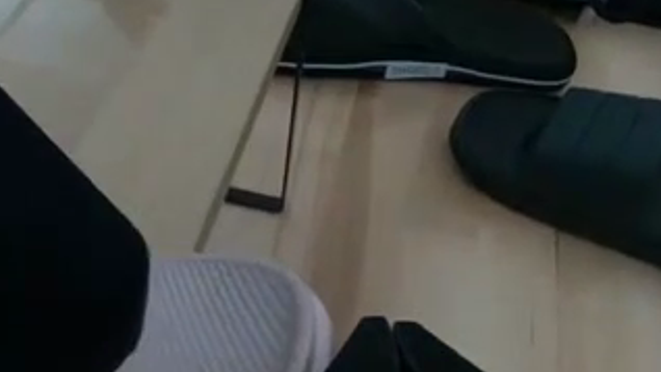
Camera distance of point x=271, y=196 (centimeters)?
40.0cm
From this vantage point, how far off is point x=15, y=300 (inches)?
2.6in
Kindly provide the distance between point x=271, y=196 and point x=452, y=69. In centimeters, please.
17.0cm
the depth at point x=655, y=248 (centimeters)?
39.2cm
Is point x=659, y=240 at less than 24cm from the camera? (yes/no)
No
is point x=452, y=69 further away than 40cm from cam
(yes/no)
Yes
